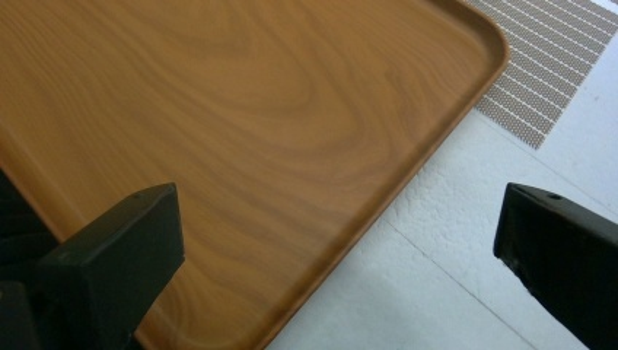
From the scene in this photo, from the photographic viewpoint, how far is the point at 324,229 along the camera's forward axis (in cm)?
15.7

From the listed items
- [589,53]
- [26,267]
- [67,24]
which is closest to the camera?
[26,267]

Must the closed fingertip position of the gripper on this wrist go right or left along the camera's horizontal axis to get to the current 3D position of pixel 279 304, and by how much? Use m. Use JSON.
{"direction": "left", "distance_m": 0.022}

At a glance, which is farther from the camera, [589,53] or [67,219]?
[589,53]

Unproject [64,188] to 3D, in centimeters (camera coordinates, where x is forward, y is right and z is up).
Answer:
(15.8, -12.2, -0.7)

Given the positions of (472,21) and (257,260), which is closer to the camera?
(257,260)

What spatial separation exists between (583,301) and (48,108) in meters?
0.238

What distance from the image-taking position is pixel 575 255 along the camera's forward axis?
0.223ft

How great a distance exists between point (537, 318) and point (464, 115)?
10.6cm

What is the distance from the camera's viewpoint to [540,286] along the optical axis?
7.8cm

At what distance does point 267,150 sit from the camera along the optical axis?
0.565 feet

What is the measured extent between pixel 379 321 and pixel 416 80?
0.456ft

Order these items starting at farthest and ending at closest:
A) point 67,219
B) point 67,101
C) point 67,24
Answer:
point 67,24
point 67,101
point 67,219

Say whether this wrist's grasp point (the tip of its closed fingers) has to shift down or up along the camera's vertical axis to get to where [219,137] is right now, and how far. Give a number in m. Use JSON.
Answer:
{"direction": "up", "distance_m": 0.027}

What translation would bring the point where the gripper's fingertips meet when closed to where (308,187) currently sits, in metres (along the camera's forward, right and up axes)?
(0.053, -0.009, 0.000)

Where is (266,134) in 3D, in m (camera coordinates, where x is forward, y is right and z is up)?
(0.176, -0.023, 0.022)

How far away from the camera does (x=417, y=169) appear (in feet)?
0.523

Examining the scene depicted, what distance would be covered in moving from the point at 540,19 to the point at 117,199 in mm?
301

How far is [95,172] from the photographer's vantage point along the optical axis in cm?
16.2

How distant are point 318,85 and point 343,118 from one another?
2.7cm

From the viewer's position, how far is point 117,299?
2.44 inches

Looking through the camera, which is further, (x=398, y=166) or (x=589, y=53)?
(x=589, y=53)

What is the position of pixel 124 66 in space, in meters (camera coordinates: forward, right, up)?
(0.189, -0.110, 0.065)

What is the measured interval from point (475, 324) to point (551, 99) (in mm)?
151

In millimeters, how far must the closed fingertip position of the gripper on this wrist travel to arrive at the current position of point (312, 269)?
53

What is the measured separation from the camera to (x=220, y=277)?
0.478ft

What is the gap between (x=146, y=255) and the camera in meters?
0.072
